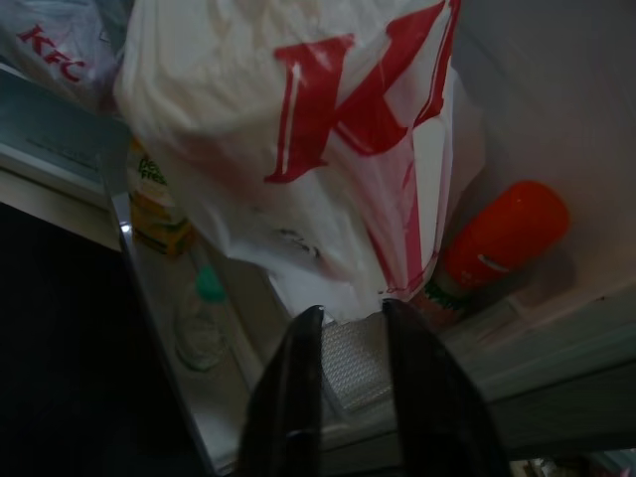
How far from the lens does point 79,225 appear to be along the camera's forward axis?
83.7cm

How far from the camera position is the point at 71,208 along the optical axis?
0.836 m

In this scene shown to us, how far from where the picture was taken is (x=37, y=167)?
0.784m

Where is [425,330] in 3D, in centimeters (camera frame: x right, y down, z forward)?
(2.6, 2.3, 9.4)

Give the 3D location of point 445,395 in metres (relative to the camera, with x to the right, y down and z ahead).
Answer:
(0.025, 0.031, 0.076)

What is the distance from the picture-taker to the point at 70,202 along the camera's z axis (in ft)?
2.746

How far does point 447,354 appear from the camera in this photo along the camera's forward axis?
8.7cm

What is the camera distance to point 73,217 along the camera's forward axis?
2.723 feet

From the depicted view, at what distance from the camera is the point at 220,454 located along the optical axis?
467 mm

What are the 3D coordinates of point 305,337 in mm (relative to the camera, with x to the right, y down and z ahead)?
(-3, 24, 94)

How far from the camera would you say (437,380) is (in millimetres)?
79

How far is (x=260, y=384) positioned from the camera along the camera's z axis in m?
0.083

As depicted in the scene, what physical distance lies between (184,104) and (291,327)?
69mm
